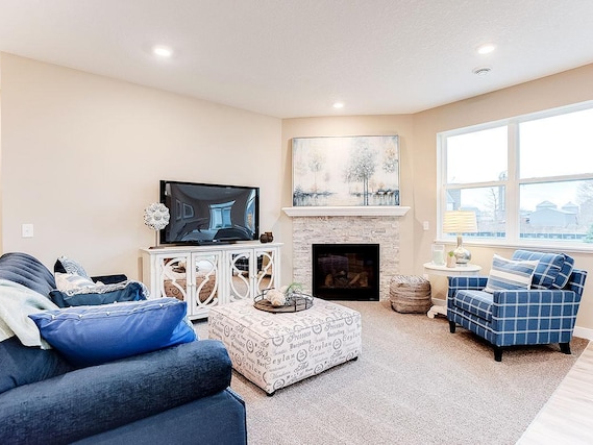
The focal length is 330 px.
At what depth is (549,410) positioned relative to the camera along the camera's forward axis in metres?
1.95

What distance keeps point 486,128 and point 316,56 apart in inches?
95.7

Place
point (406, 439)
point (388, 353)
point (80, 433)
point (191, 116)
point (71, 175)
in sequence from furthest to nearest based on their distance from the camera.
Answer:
point (191, 116), point (71, 175), point (388, 353), point (406, 439), point (80, 433)

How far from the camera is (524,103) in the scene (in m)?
3.54

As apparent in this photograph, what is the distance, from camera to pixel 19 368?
102 cm

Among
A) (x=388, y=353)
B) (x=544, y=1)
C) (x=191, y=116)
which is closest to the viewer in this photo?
(x=544, y=1)

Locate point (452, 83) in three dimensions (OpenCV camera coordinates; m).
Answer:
(1.73, -1.53, 3.56)

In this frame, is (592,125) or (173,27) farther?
(592,125)

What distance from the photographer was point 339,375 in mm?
2427

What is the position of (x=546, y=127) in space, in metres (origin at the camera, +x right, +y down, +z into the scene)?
(2.76, -1.04, 3.50)

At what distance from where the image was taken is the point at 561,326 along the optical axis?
8.80 feet

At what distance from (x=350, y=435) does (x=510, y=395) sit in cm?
118

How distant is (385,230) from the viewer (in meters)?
4.65

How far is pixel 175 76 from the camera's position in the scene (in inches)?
136

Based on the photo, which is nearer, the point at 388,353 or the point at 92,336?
the point at 92,336

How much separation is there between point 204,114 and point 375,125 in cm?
234

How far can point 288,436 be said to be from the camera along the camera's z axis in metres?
1.78

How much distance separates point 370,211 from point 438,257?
1138 millimetres

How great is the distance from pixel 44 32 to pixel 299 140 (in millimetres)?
2911

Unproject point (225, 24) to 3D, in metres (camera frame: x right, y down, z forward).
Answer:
(-0.53, -1.50, 2.52)

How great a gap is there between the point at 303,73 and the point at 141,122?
6.19 feet

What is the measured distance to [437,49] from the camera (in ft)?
9.21
